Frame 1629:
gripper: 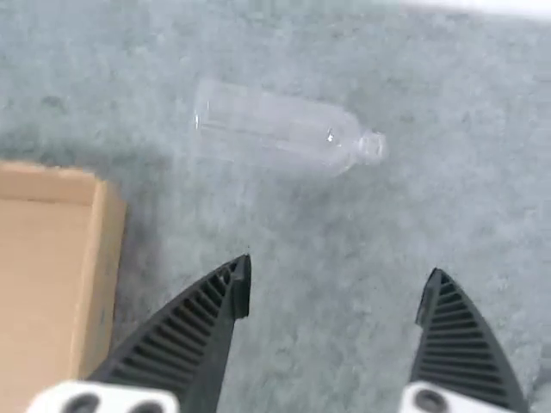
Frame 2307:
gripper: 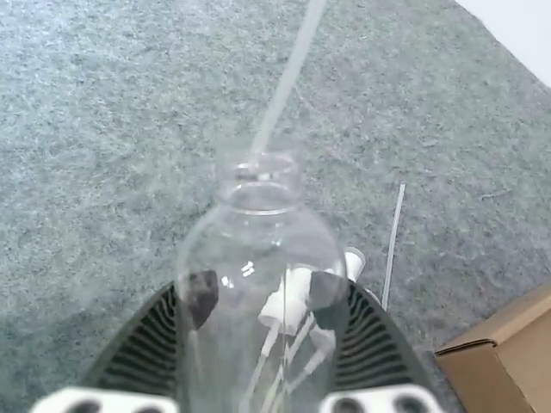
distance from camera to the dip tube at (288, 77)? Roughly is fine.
roughly 12 inches

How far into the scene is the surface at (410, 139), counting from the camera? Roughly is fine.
roughly 12 inches

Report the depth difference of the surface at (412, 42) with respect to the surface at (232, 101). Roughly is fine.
roughly 3 inches

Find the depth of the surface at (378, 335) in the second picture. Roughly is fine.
roughly 4 inches

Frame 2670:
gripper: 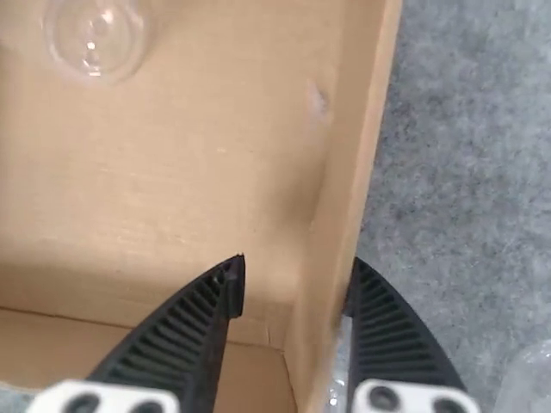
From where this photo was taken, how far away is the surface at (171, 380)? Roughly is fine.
roughly 3 inches

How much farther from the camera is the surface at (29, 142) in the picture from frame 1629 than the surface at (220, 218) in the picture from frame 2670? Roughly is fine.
2 inches

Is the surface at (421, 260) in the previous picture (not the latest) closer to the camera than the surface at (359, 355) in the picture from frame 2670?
no

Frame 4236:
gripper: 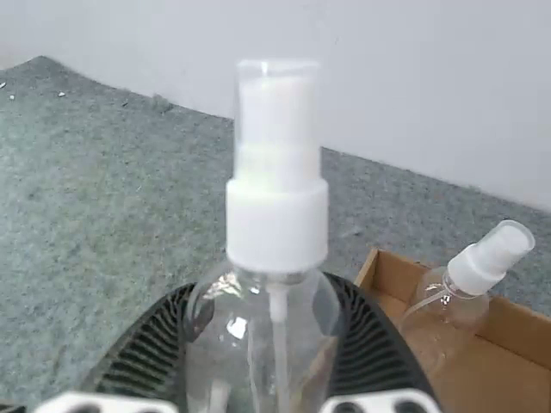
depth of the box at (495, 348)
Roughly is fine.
roughly 14 inches

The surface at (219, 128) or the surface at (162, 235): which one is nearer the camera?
the surface at (162, 235)

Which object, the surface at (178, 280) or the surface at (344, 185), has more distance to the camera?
the surface at (344, 185)

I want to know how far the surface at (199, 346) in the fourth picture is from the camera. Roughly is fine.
roughly 4 inches

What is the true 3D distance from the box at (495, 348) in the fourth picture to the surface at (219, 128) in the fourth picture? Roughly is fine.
roughly 17 inches

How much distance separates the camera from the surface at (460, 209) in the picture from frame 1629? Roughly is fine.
roughly 10 inches

